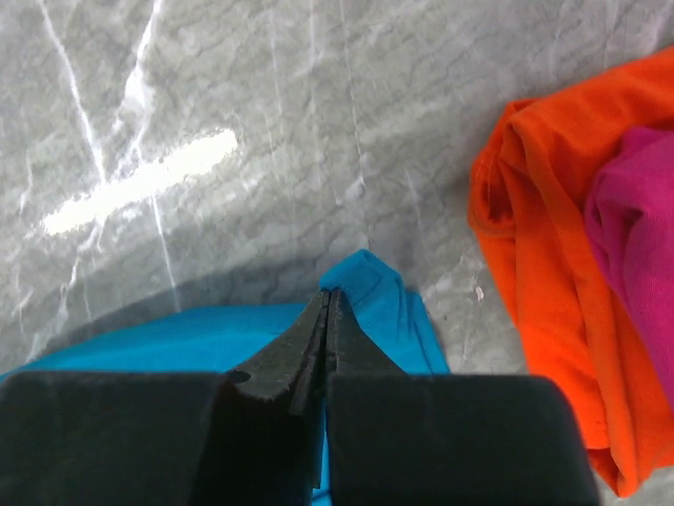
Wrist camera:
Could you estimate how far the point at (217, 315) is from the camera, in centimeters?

About 20.5 cm from the camera.

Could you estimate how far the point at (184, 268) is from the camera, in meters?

I'd estimate 0.203 m.

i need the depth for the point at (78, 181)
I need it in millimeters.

About 190 mm.

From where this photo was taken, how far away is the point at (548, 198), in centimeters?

That's 16.3 cm.

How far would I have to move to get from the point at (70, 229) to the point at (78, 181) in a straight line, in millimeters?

Estimated: 24 mm.

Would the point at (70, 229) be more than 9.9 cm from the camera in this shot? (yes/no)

Yes

